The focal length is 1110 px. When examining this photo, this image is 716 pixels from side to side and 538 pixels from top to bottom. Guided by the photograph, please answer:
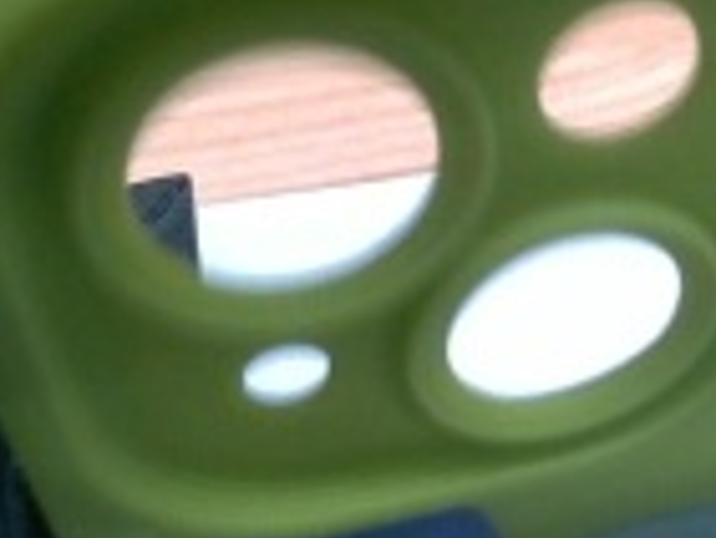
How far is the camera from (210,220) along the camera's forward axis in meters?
0.233

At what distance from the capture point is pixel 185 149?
244mm

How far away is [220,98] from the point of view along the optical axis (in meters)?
0.252

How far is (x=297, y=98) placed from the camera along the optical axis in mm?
255

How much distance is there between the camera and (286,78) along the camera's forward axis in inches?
10.15
